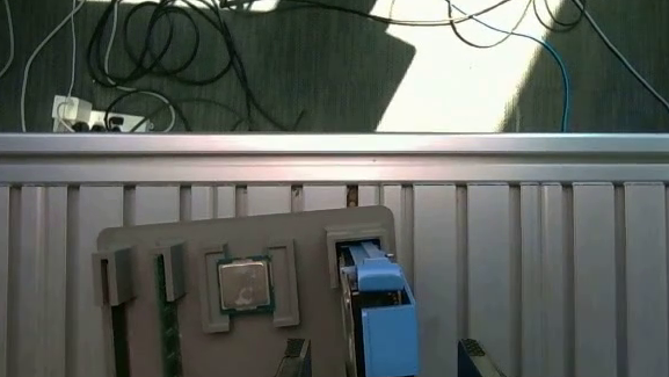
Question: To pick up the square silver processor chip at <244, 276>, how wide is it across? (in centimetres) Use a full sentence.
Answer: The estimated width of the square silver processor chip at <244, 276> is 3.4 centimetres.

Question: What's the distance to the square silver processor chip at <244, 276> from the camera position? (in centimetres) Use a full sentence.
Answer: The z-distance from the camera to the square silver processor chip at <244, 276> is 30.7 centimetres.

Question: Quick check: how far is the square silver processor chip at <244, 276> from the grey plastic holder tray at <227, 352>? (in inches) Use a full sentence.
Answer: The estimated distance from the grey plastic holder tray at <227, 352> to the square silver processor chip at <244, 276> is 2.2 inches.

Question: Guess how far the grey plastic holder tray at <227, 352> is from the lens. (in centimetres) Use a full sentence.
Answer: The grey plastic holder tray at <227, 352> lies at roughly 31.6 centimetres from the camera.

